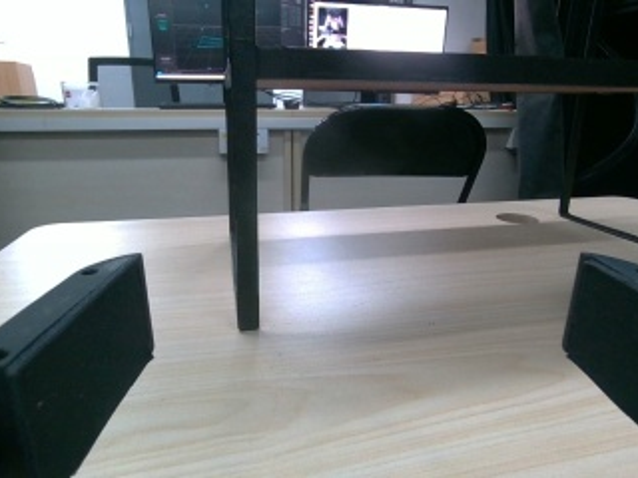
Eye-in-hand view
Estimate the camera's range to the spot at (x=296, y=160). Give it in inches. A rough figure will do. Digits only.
63
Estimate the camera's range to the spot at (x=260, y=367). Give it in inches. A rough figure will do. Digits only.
10
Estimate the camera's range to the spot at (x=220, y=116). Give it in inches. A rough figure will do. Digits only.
58
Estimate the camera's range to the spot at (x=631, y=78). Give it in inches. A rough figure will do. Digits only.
13
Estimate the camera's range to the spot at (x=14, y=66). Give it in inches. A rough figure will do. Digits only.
118
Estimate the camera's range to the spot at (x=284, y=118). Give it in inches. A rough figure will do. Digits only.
61
